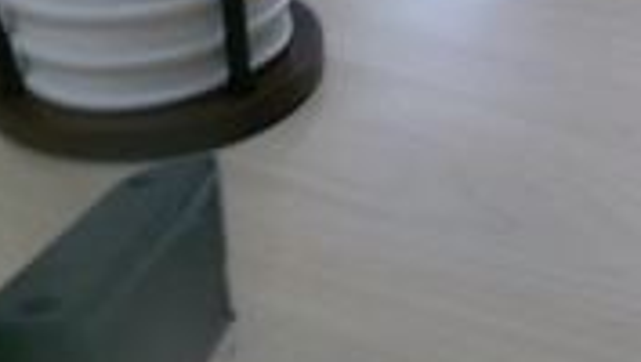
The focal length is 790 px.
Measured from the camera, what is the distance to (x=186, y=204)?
92mm

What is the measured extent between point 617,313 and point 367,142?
0.296ft

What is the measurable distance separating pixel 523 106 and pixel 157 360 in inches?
7.15

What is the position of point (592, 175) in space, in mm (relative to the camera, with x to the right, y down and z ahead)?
(76, -1, 212)

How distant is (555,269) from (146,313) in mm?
126

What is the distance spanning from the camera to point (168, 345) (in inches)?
3.46

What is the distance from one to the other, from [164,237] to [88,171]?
0.492 feet

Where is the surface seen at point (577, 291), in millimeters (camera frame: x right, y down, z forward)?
(60, 26, 177)

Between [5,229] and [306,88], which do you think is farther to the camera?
[306,88]

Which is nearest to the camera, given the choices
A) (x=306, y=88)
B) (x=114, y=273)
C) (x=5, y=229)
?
(x=114, y=273)

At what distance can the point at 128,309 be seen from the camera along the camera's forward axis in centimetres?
7.7

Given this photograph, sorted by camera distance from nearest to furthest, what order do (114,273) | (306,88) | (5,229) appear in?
(114,273)
(5,229)
(306,88)

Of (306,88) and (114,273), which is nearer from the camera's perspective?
(114,273)

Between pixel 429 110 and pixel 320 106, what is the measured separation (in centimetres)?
3.4

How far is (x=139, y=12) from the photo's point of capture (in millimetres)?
212

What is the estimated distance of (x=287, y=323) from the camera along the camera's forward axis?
0.177 meters

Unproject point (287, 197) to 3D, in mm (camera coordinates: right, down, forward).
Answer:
(-8, 4, 213)

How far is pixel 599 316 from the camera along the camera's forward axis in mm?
171

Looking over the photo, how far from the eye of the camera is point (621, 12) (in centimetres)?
29.3

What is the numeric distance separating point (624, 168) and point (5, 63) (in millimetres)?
177

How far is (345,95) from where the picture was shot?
0.253 metres

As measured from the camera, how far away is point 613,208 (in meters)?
0.200

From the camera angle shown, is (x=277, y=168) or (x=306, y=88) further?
(x=306, y=88)
